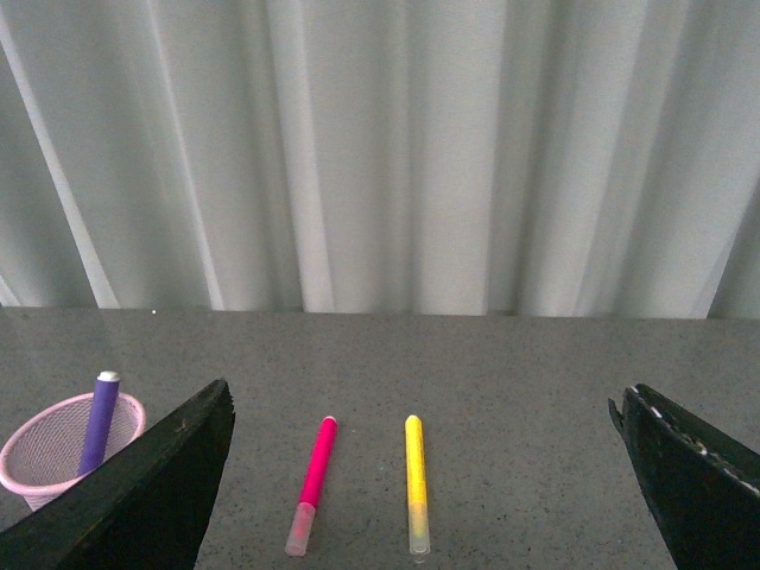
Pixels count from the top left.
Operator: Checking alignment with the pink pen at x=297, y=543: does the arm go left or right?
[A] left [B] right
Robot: A
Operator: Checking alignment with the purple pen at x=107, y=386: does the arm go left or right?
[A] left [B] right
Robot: A
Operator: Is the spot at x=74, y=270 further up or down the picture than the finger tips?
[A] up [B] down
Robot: A
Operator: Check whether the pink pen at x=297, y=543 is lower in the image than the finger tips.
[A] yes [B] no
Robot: A
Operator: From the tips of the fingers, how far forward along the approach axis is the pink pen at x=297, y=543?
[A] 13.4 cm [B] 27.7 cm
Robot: A
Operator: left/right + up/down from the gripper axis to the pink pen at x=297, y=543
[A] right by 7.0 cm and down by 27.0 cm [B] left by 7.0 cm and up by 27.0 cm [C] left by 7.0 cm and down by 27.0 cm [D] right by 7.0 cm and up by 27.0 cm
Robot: C
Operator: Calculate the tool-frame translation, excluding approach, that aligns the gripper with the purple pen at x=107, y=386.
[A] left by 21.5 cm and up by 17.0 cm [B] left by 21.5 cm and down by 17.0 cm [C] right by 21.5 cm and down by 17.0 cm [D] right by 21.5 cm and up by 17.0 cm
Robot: B
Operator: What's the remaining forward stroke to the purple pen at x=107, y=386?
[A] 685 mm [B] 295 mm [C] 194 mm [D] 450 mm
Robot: C
